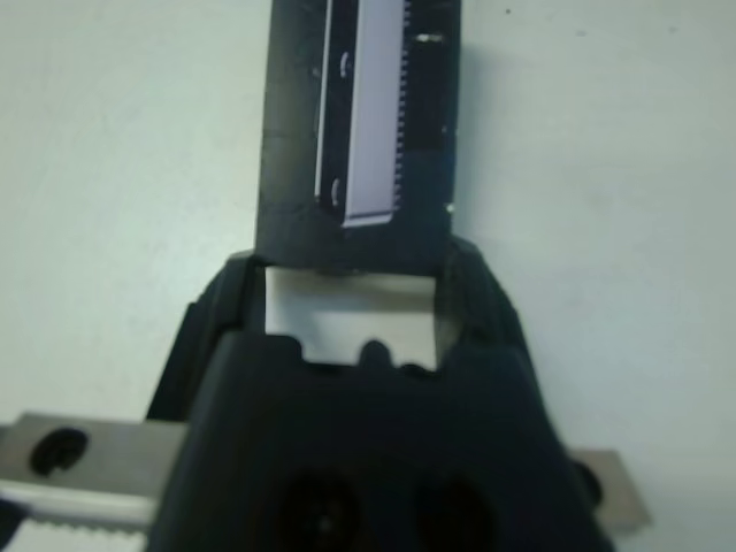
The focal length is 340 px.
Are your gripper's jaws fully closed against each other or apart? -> They are apart, with a clear gap between them.
What depth does the camera see the point located at column 358, row 127 at? -> 3.8 inches.
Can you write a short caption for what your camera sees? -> A black gripper reaches toward a dark box with a picture on its face, above a pale surface.
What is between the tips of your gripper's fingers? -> The near end of a dark rectangular box with a printed picture is between your fingertips.
Tell me how far into the scene the spot at column 588, row 24 sits, measured from the camera. -> 5.2 inches.
need distance the point located at column 358, row 127 to the spot at column 711, row 167 -> 4.6 inches.
